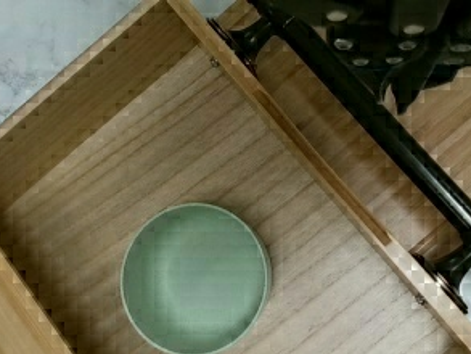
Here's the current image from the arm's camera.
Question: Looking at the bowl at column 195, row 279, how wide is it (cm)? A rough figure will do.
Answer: 12 centimetres

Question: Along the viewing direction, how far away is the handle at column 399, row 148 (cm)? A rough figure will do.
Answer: 36 centimetres

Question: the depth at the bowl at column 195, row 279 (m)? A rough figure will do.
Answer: 0.42 metres

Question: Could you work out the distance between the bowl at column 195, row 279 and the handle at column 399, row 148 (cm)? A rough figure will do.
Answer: 20 centimetres

